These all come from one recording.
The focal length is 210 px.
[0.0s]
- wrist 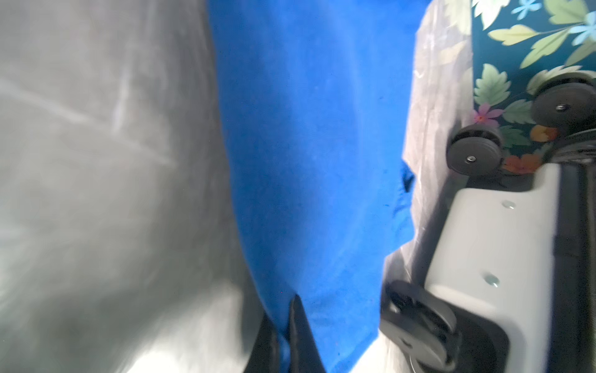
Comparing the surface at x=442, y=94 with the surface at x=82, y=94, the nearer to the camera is the surface at x=82, y=94.
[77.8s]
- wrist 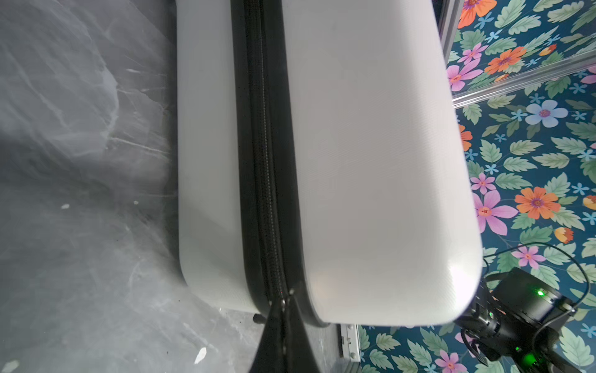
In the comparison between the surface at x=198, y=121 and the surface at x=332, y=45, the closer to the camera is the surface at x=332, y=45.
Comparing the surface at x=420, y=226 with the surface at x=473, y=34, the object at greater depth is the surface at x=473, y=34.
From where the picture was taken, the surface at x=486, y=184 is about 663 millimetres away.
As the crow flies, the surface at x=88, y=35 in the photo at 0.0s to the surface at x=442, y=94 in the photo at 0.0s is 357 millimetres.
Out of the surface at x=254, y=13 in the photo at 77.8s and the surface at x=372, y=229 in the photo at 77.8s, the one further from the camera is the surface at x=254, y=13 in the photo at 77.8s.
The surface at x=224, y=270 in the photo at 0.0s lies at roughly 100 millimetres from the camera.
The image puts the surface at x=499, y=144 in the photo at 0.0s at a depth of 281 millimetres.
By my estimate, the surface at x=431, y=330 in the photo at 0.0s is 184 millimetres from the camera.
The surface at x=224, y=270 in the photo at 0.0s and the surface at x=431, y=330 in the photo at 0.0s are 197 millimetres apart.
